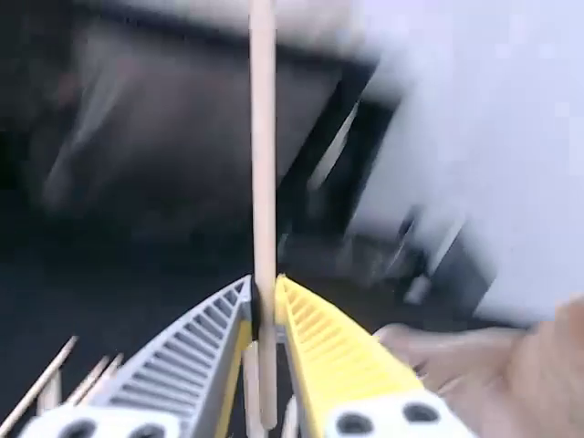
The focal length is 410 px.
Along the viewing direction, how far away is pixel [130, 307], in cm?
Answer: 38.1 cm
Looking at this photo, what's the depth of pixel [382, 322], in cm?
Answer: 46.9 cm
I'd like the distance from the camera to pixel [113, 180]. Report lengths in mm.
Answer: 495 mm
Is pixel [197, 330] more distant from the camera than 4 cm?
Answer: Yes
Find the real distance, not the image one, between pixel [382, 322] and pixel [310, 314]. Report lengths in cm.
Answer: 38.7 cm
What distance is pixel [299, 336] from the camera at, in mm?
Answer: 101 mm
